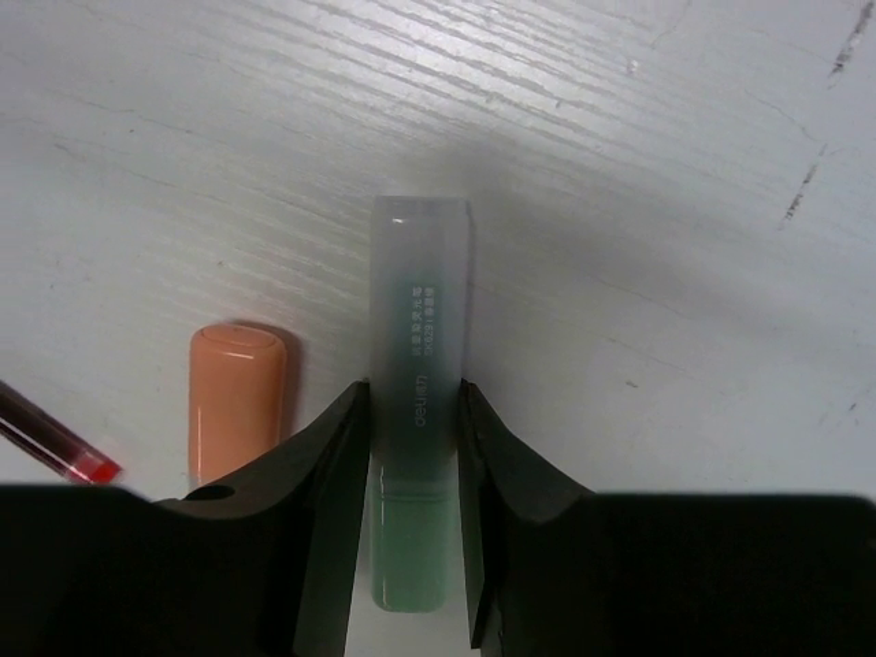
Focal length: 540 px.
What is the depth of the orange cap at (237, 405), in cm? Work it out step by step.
Physical size ≈ 2.3 cm
Edges: (189, 405), (282, 405)
Size in pixels = 282 − 189 = 93 px
Distance = focal length × physical size ÷ size in pixels = 540 × 2.3 ÷ 93 = 13.4 cm
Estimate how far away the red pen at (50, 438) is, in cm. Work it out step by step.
Physical size ≈ 1.2 cm
Edges: (36, 459), (62, 424)
Size in pixels = √((62 − 36)² + (459 − 424)²) = 44 px
Distance = focal length × physical size ÷ size in pixels = 540 × 1.2 ÷ 44 = 14.7 cm
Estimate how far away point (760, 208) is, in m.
0.131
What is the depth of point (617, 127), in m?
0.126
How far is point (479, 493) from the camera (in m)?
0.080
